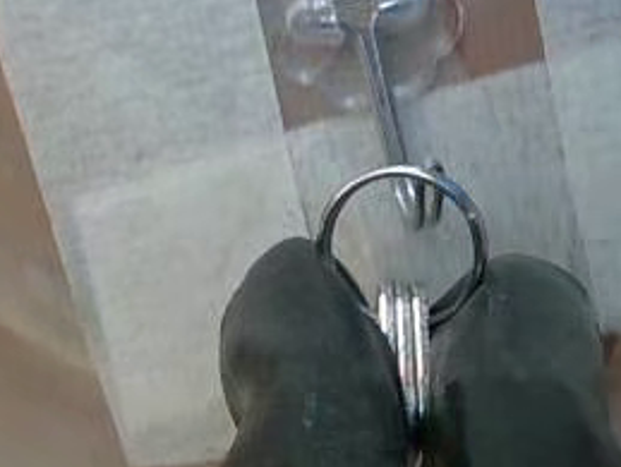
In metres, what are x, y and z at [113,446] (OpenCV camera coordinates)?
(-0.028, 0.030, 0.138)

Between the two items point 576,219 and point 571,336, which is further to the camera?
point 576,219

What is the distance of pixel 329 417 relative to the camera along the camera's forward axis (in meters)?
0.07

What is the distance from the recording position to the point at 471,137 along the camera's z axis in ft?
0.38

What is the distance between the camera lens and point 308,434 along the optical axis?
7.0 centimetres

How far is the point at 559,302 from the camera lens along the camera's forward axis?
10.1 centimetres

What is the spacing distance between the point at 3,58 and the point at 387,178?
5.0 centimetres

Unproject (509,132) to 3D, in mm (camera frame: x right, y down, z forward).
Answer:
(24, -12, 115)

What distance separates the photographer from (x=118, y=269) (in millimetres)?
129

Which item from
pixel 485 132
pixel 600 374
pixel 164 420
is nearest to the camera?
pixel 600 374

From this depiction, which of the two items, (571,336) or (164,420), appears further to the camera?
(164,420)

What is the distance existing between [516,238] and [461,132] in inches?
0.58

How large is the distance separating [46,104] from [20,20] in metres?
0.01

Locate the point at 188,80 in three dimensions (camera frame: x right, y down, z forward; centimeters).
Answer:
(-1.4, -1.9, 11.9)

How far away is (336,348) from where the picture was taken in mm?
89

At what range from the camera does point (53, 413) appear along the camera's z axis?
0.14 m

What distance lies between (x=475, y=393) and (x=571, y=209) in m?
0.05

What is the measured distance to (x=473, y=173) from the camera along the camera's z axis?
11.7cm

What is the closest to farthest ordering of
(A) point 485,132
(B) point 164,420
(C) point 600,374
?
(C) point 600,374
(A) point 485,132
(B) point 164,420

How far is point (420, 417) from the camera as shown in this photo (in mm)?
94

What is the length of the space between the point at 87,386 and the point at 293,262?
4.4 centimetres

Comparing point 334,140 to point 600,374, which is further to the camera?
point 334,140
